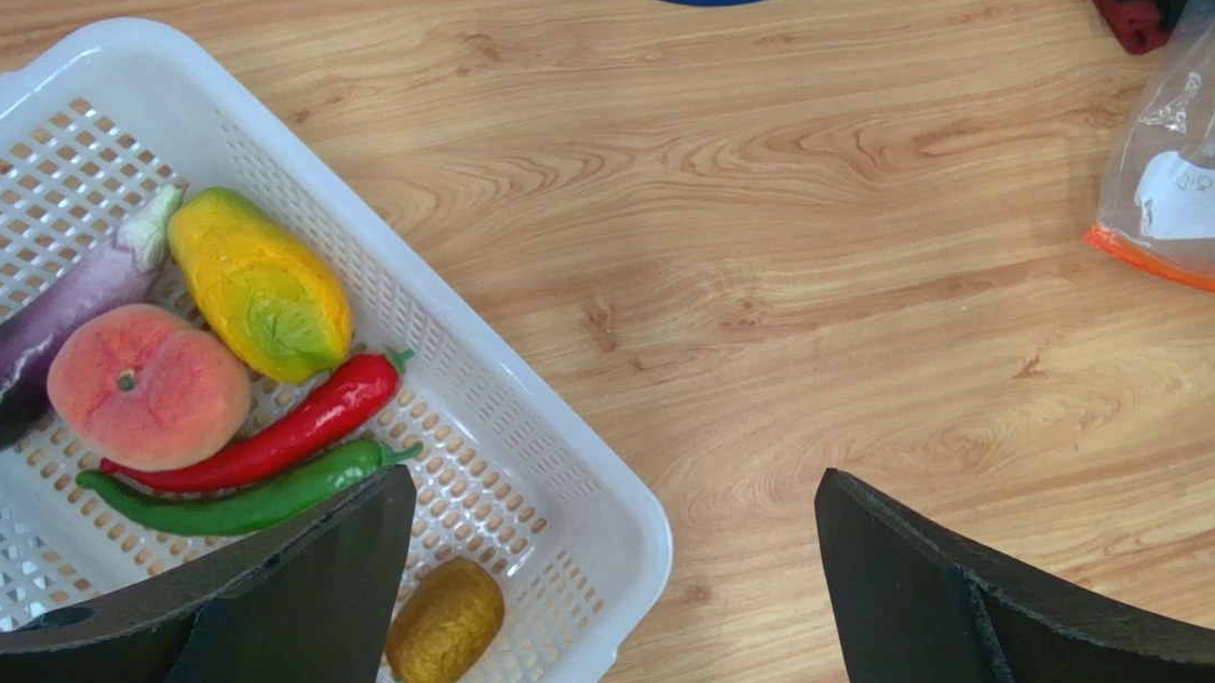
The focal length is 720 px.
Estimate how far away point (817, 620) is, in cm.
44.1
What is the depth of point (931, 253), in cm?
46.2
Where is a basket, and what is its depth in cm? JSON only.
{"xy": [122, 115], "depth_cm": 33.1}
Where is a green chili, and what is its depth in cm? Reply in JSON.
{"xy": [245, 511], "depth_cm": 36.9}
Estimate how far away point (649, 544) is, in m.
0.322
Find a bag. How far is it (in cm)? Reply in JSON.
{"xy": [1207, 215], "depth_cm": 44.4}
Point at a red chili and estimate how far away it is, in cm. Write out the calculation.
Pixel: (348, 398)
Edge pixels: (145, 485), (399, 379)
Size in pixels = √((399 - 145)² + (485 - 379)²) = 275 px
Actual size ≈ 13.9 cm
Depth = focal length · actual size / size in pixels = 720 · 13.9 / 275 = 36.4 cm
